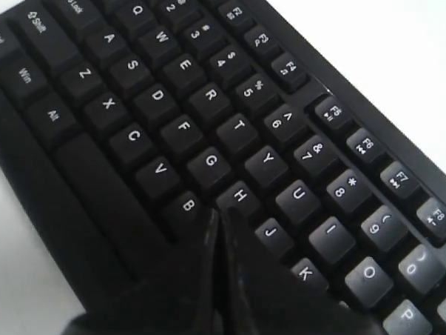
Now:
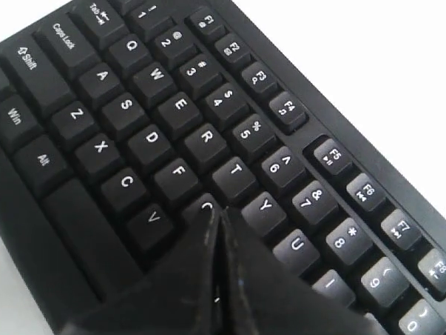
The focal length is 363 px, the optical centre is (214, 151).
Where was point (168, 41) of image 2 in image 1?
[172, 6]
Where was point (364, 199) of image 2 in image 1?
[363, 152]
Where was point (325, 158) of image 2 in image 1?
[326, 114]
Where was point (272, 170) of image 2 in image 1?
[274, 125]
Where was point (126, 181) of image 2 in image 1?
[133, 136]
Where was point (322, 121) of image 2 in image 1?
[322, 81]
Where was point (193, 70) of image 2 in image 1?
[197, 32]
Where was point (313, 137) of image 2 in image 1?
[314, 96]
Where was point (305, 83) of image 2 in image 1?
[305, 45]
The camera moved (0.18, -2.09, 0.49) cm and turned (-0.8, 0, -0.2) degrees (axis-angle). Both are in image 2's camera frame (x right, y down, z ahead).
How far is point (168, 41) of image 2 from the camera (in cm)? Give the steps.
Match in image 1: (172, 6)
Lens distortion: small
Without the rotation = (172, 6) rotated by (0.8, 0, 0.2) degrees = (172, 0)
Disparity in y = 0 - 41 = -41 px
Pixels from centre = 0 - 151 = -151 px
Depth = (focal length * move down - pixels from centre * move ahead) / disparity = (363 * (-2.09) - (-151) * 0.49) / (-41) = (-758.67 - (-73.99)) / (-41) = -684.68 / (-41) = 16.7 cm
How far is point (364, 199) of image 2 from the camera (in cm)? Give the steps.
Match in image 1: (363, 152)
Lens distortion: small
Without the rotation = (363, 152) rotated by (0.8, 0, 0.2) degrees = (363, 147)
Disparity in y = 147 - 199 = -52 px
Pixels from centre = 147 - 151 = -4 px
Depth = (focal length * move down - pixels from centre * move ahead) / disparity = (363 * (-2.09) - (-4) * 0.49) / (-52) = (-758.67 - (-1.96)) / (-52) = -756.71 / (-52) = 14.6 cm
